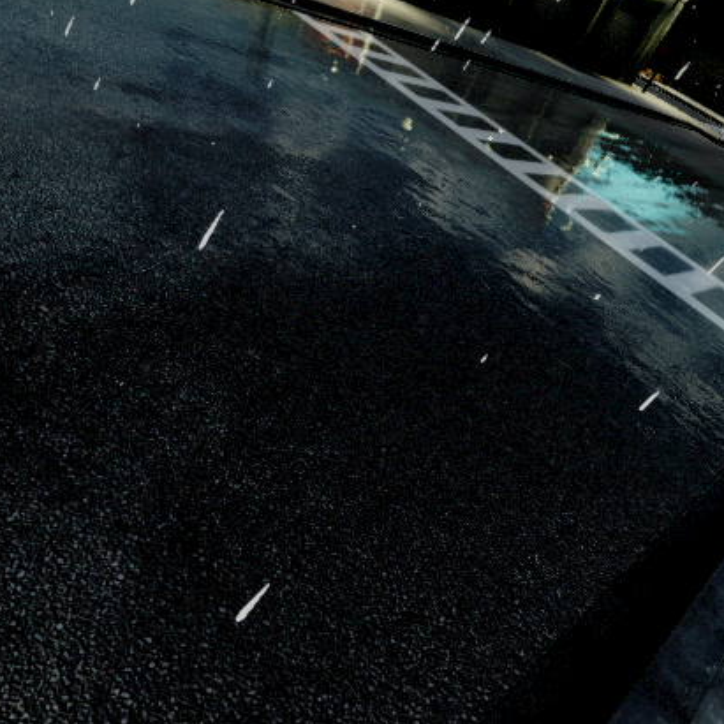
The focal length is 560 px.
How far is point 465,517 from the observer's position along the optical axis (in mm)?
4024

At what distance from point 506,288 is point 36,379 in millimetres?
5705

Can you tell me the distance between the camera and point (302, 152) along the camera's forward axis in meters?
8.32

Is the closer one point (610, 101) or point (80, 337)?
point (80, 337)

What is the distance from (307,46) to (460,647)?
44.1 feet

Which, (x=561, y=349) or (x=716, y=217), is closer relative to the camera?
(x=561, y=349)

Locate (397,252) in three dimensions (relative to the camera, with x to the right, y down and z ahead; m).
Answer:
(0.41, -1.28, 7.02)

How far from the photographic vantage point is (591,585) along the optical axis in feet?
13.0

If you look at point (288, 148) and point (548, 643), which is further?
point (288, 148)

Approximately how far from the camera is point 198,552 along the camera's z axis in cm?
300

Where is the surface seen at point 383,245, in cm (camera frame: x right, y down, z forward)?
(24, -136, 701)

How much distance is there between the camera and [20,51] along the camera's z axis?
23.4ft

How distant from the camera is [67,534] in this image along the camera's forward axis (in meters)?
2.80

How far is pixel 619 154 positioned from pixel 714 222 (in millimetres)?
4087

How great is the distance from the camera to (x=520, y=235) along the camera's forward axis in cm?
935

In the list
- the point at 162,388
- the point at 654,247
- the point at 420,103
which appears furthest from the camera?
the point at 420,103

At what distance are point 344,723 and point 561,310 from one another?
6.23 meters

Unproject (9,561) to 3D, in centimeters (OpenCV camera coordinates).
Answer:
(-171, 97, 259)

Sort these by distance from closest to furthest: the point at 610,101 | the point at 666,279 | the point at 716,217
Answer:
the point at 666,279 → the point at 716,217 → the point at 610,101

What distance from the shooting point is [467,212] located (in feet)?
30.1

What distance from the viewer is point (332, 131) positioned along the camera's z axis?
9.55 meters

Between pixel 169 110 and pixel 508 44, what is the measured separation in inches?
1032

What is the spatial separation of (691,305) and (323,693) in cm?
984
